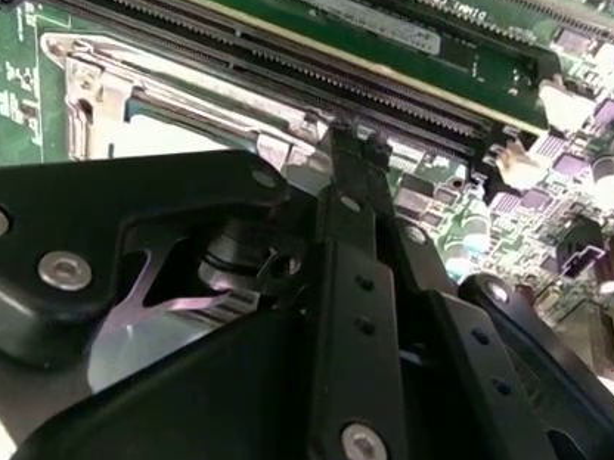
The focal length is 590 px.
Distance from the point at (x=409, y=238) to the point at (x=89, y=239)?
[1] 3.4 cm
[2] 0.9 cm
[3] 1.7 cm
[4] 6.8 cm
4
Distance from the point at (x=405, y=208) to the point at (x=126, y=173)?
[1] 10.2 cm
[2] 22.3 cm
1
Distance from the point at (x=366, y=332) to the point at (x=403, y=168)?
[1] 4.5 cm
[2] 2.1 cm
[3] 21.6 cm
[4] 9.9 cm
4
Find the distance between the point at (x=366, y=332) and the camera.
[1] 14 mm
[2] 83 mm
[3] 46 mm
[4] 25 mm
2
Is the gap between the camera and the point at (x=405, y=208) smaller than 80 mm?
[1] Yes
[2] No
2
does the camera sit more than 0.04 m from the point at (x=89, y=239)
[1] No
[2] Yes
2
